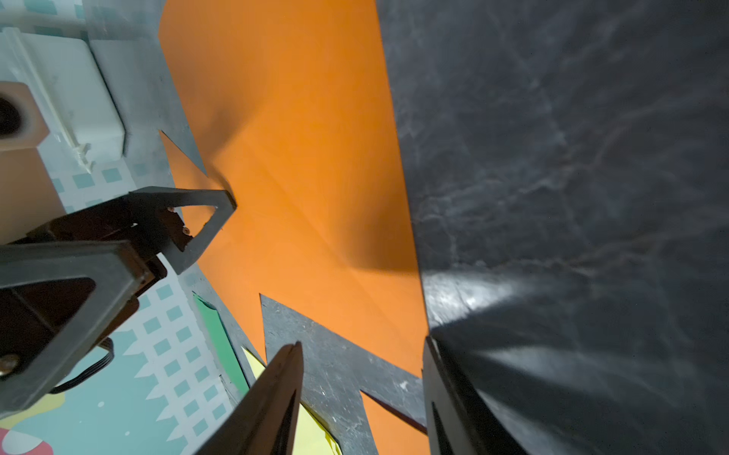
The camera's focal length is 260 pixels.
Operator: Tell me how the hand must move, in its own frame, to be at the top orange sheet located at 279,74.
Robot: 0.033 m left, 0.091 m up, 0.054 m forward
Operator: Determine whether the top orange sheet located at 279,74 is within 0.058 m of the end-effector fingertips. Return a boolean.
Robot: false
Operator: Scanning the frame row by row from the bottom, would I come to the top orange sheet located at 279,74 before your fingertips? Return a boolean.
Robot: false
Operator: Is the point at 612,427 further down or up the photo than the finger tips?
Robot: down
